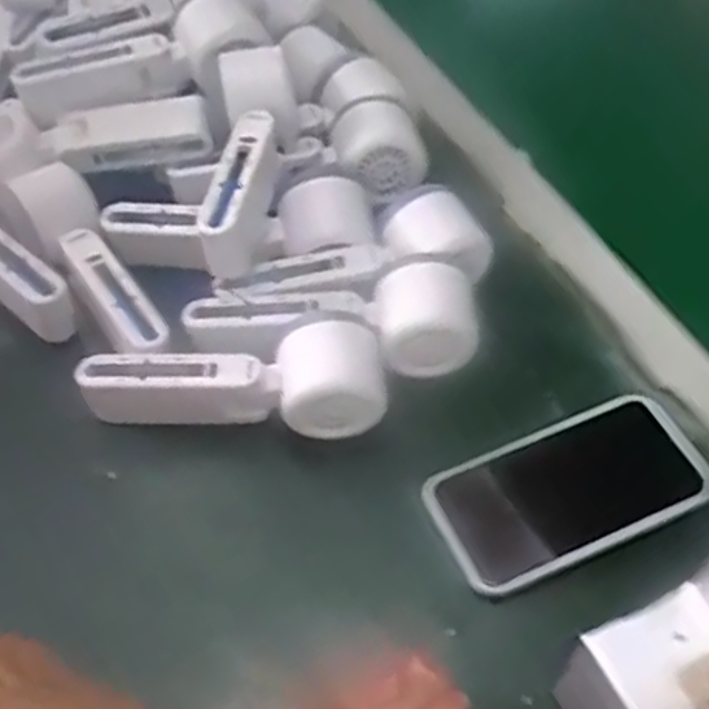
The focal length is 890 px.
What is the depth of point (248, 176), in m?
0.522
